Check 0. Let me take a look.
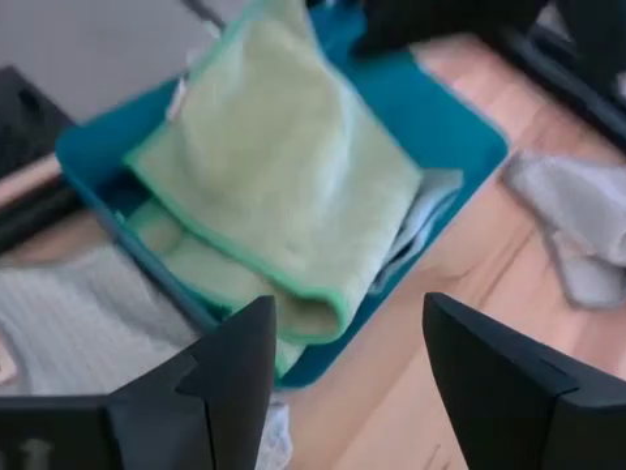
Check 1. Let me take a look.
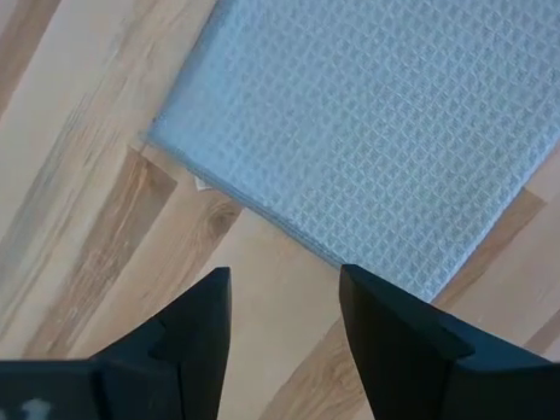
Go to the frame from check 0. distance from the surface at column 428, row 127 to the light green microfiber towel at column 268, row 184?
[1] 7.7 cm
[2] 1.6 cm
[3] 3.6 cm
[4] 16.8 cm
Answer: 4
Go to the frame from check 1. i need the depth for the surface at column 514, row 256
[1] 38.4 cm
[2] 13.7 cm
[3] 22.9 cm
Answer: 3
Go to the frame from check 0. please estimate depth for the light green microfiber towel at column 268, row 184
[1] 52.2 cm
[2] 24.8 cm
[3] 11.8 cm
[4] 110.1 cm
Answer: 2
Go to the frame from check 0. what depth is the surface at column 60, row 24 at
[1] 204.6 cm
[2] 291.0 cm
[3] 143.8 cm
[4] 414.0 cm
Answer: 3
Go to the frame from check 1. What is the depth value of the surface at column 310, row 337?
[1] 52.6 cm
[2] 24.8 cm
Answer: 2
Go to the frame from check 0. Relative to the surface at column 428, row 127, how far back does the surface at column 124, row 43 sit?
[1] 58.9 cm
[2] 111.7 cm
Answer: 2
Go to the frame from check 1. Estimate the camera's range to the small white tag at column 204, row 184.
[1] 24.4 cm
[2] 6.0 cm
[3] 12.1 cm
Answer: 1
